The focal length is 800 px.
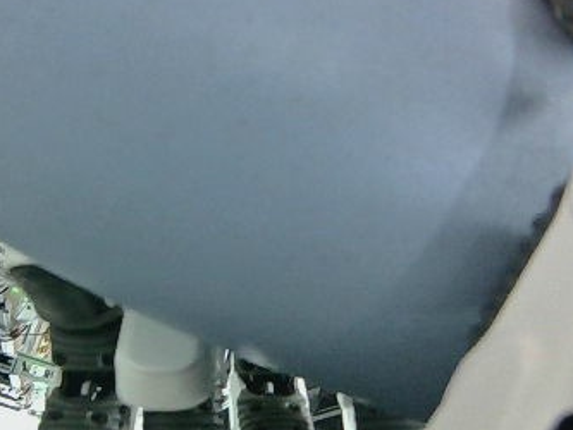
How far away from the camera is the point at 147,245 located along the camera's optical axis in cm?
12.0

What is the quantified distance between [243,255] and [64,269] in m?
0.032

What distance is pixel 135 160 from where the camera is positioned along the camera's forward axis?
113 mm

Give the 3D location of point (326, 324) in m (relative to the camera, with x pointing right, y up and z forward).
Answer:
(0.006, -0.017, 0.125)

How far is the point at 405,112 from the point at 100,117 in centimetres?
4.3

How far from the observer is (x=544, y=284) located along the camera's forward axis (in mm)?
92

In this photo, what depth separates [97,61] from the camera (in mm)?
110

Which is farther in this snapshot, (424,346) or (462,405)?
(424,346)

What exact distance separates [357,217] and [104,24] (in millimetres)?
45

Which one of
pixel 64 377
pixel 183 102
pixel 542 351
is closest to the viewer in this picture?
pixel 542 351

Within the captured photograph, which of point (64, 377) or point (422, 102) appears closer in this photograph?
point (422, 102)

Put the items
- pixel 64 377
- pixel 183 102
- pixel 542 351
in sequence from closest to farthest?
1. pixel 542 351
2. pixel 183 102
3. pixel 64 377

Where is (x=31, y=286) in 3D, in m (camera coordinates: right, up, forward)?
(-0.052, -0.015, 0.159)

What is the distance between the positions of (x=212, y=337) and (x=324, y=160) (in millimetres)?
40

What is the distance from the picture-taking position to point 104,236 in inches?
4.73

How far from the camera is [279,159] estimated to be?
4.45 inches

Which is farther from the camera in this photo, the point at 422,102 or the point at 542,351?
the point at 422,102

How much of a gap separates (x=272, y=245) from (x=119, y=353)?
6.4cm

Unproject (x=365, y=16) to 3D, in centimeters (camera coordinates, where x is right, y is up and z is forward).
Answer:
(1.1, 2.8, 11.7)

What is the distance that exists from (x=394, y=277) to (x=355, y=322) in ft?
0.033

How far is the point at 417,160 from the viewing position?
11.6cm

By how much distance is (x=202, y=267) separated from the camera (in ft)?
0.396

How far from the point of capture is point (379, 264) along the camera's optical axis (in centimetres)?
11.9
